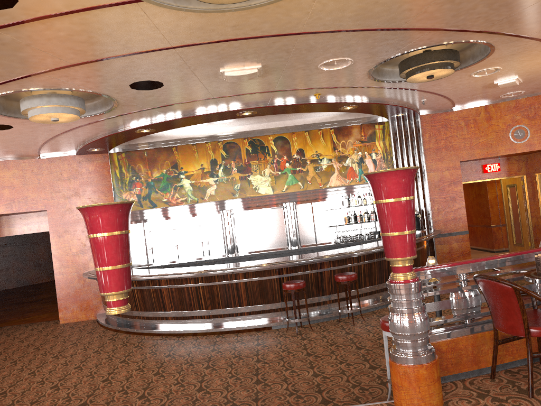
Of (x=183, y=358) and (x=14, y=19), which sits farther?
(x=183, y=358)

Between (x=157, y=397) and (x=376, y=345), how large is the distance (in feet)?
8.91

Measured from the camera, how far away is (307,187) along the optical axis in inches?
412

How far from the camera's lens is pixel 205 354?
21.1ft

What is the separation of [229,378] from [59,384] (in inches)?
88.4

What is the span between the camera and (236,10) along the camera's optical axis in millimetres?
4048

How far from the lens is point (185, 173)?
34.1ft

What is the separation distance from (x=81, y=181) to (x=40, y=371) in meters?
4.61

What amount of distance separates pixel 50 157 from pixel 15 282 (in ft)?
40.0

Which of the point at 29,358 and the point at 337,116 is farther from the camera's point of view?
the point at 337,116

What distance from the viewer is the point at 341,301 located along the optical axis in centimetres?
779

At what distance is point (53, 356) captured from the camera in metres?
7.31

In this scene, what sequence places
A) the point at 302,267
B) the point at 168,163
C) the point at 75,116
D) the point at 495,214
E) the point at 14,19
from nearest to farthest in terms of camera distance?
the point at 14,19
the point at 75,116
the point at 302,267
the point at 168,163
the point at 495,214

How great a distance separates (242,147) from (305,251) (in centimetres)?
268

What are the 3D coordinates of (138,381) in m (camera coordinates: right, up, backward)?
(-1.59, -2.07, -5.63)

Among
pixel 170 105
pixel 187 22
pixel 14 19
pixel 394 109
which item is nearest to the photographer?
pixel 14 19

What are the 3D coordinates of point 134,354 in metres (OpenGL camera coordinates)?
(-1.98, -2.12, -6.84)

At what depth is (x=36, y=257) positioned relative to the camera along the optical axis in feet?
67.4

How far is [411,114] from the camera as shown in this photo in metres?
9.94

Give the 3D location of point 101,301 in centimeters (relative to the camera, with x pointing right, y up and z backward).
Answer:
(-364, -197, -1011)

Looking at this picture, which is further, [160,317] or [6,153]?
[6,153]

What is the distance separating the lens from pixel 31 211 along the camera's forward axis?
1003cm

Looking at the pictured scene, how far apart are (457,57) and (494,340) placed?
4072 millimetres
